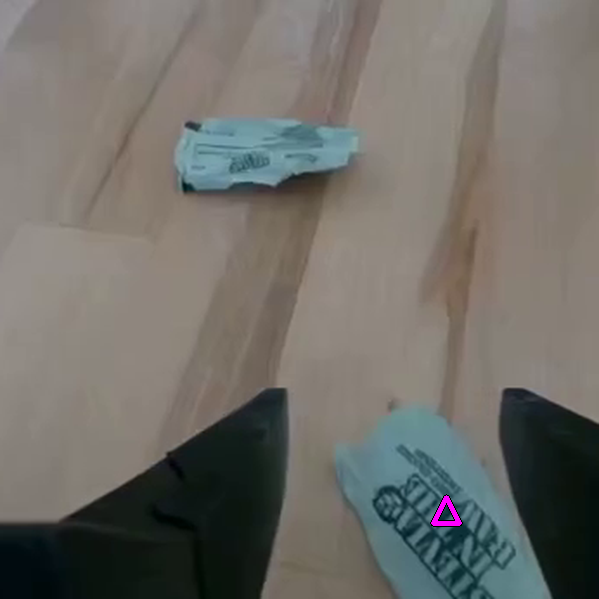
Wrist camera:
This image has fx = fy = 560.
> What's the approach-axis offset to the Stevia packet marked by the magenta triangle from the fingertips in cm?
0.5 cm.
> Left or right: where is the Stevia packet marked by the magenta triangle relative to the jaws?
Right.
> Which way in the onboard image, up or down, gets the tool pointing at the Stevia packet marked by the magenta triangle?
Down.
